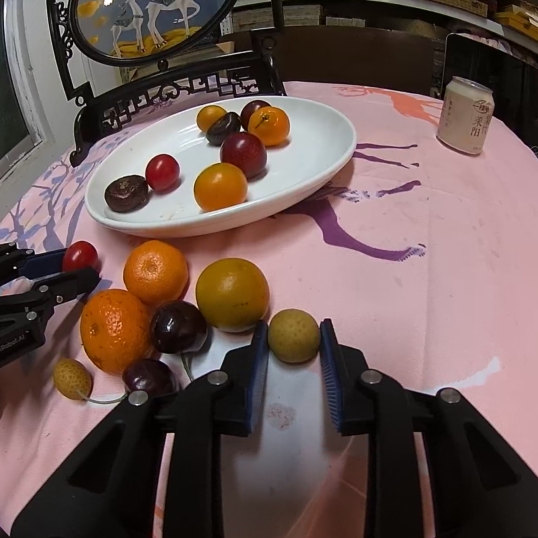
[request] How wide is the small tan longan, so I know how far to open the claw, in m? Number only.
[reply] 0.023
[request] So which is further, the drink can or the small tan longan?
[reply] drink can
